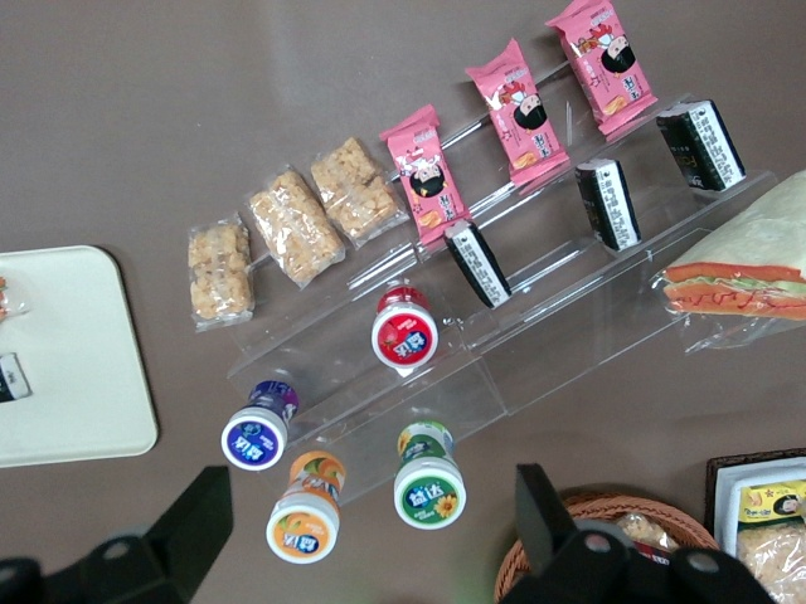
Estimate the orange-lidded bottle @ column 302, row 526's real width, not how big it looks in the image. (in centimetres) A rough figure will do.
5 centimetres
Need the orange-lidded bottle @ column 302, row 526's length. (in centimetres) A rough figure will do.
9 centimetres
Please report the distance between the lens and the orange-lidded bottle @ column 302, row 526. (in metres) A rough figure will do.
0.37 metres
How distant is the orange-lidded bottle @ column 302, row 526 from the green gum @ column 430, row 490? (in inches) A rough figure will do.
4 inches
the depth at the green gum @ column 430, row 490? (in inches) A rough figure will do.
14 inches
